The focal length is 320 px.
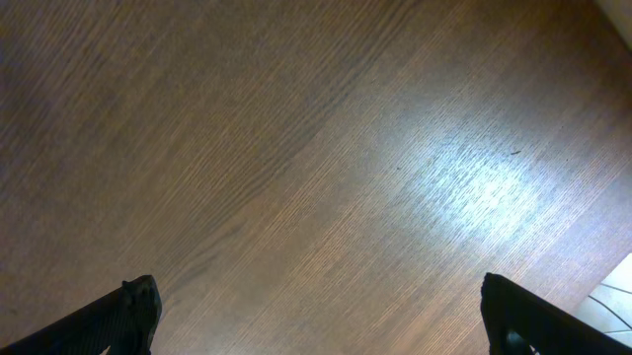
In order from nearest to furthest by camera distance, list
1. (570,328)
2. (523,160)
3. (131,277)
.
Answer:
(570,328) → (131,277) → (523,160)

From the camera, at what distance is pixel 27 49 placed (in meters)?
0.247

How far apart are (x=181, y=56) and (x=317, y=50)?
0.371 ft

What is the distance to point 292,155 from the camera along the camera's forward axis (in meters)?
0.291

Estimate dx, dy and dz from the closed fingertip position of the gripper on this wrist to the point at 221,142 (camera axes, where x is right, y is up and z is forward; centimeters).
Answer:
(-8.0, 6.5, 18.6)

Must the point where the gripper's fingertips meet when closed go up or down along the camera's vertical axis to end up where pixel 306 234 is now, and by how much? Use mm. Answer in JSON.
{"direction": "down", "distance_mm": 21}

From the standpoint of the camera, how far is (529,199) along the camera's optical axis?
0.333 meters

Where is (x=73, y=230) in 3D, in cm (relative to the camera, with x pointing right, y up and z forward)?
(-21.3, -4.8, 28.3)

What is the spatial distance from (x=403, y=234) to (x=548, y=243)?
17.0 centimetres

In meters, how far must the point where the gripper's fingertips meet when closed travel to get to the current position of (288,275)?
0.234

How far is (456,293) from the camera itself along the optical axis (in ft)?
1.144

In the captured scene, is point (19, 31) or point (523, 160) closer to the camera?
point (19, 31)

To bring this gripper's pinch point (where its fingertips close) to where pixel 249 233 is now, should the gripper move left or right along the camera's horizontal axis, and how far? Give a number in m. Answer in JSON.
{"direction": "left", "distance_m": 0.060}

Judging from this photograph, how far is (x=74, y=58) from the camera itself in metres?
0.252

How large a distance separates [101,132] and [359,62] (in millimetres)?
228

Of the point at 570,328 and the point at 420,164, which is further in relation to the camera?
the point at 420,164

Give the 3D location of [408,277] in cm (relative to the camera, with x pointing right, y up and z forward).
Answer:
(10.0, -10.7, 33.6)

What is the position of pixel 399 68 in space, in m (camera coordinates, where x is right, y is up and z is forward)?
(0.077, 0.096, 0.286)

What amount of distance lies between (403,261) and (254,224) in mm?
158

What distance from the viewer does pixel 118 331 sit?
3.09 inches

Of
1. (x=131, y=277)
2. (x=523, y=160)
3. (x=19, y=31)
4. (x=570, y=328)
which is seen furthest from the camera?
(x=523, y=160)

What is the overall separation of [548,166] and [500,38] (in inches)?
5.53

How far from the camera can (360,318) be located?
1.118ft

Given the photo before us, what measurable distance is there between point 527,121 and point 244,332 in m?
0.355

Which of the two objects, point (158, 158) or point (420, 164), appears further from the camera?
point (420, 164)

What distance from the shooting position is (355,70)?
0.922ft

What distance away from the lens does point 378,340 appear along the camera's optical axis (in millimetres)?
350
